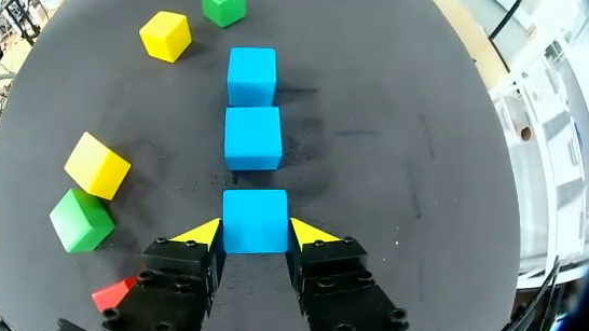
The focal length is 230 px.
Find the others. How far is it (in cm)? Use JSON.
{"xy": [251, 77], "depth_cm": 13.5}
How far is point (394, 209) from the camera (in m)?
0.14
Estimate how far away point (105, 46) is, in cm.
18.2
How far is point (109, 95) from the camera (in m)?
0.16
